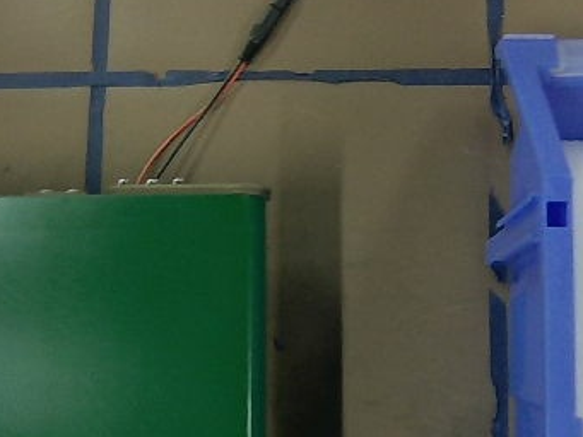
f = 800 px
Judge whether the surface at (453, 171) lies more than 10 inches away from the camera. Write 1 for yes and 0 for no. 1
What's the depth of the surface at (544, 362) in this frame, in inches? roughly 12.2 inches
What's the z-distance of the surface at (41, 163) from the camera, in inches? roughly 19.0 inches
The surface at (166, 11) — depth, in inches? roughly 19.4 inches
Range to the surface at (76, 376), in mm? roughly 392 millimeters
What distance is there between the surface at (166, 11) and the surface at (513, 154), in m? roughly 0.224 meters
